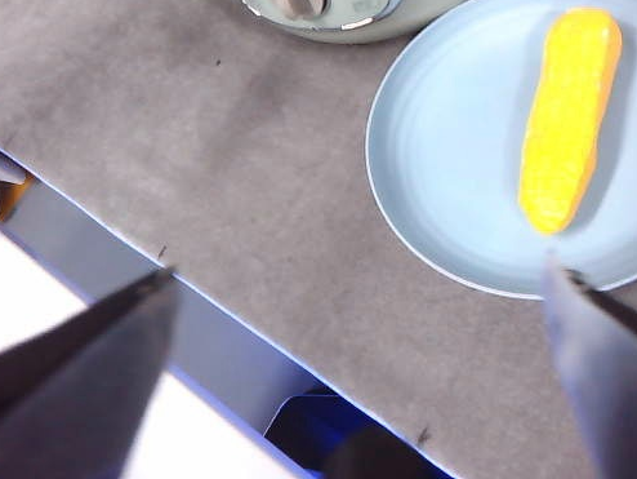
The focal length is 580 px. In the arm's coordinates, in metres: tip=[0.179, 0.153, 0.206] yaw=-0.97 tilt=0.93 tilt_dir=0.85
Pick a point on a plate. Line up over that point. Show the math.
Plate: pixel (445, 145)
Spot straight below the gripper: (483, 401)
Error right in the image ≈ -0.008 m
Error up in the image ≈ 0.147 m
Image right, in the arm's axes = (cos(yaw), sin(yaw)) = (cos(-0.97), sin(-0.97)) = (0.565, -0.825)
Image up, in the arm's axes = (-sin(yaw), cos(yaw)) = (0.825, 0.565)
Move = error right × image right + error up × image up = -0.008 × (0.565, -0.825) + 0.147 × (0.825, 0.565) = (0.117, 0.090) m
Goal = tip + move = (0.179, 0.153) + (0.117, 0.090) = (0.296, 0.243) m
Length of the move = √(0.117² + 0.090²) = 0.148 m
Already lined up (within 0.02 m)? 0.148 ≥ 0.02, so no
